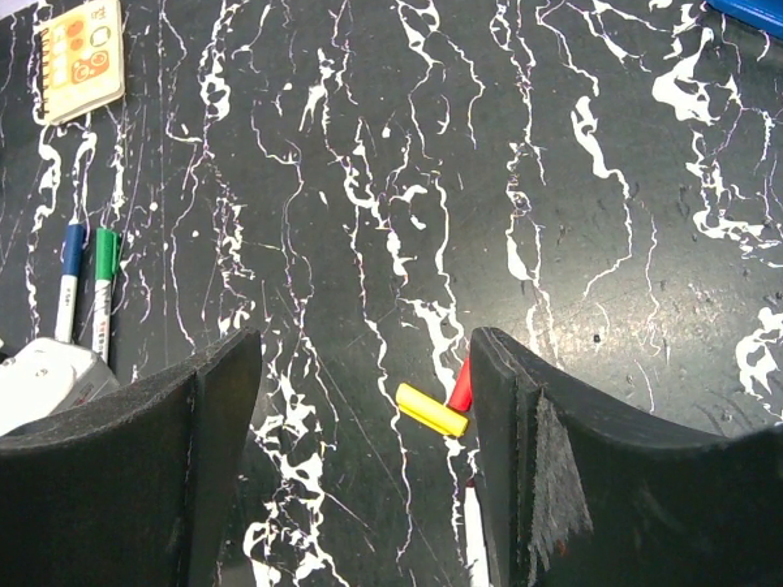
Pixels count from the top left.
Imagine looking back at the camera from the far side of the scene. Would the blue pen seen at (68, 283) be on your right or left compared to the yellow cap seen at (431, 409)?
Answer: right
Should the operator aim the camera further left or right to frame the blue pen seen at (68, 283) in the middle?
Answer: left
